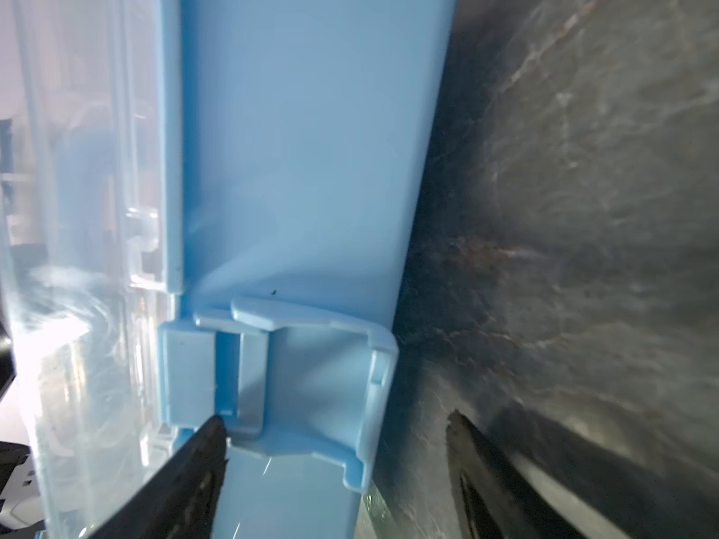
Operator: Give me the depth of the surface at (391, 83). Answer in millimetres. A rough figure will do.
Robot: About 78 mm from the camera.
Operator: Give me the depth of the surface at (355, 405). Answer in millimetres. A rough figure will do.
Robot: About 95 mm from the camera.
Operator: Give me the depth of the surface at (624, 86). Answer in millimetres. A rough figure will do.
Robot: About 65 mm from the camera.
